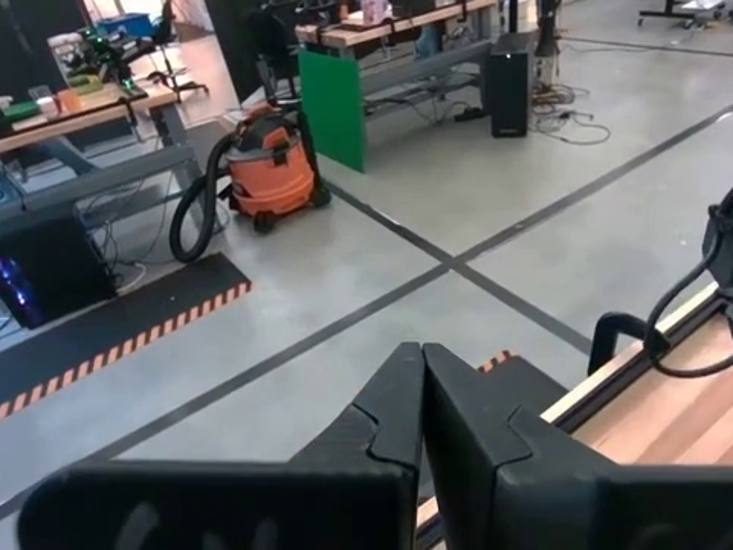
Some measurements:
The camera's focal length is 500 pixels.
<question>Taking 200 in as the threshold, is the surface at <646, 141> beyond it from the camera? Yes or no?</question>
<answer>No</answer>
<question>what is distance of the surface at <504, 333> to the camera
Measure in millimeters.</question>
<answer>Roughly 1965 mm</answer>
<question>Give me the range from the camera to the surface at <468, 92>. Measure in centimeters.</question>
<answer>Roughly 420.8 cm</answer>
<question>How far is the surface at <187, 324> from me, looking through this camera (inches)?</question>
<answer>Roughly 92.4 in</answer>
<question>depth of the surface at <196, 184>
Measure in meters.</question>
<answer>Roughly 2.882 m</answer>
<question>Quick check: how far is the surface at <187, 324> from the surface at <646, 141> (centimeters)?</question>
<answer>Roughly 296.4 cm</answer>
